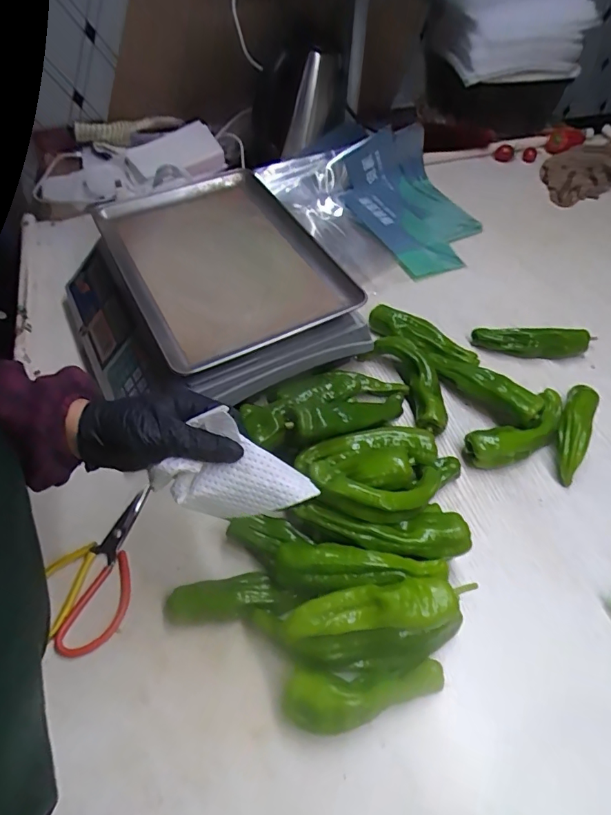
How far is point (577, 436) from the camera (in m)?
0.524
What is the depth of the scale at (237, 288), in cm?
62.5
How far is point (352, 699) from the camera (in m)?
0.371
